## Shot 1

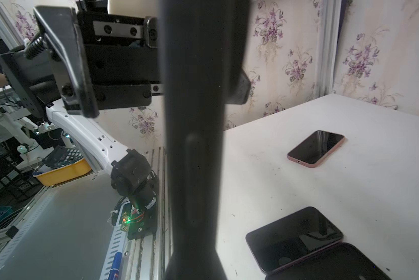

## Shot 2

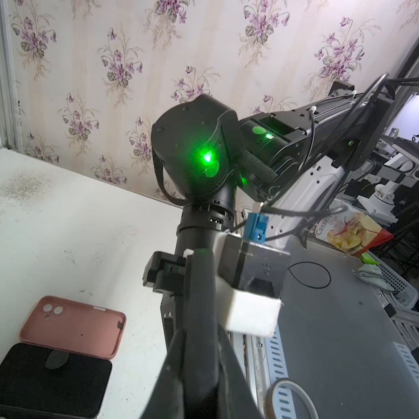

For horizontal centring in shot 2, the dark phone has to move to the right.
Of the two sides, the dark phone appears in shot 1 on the right.
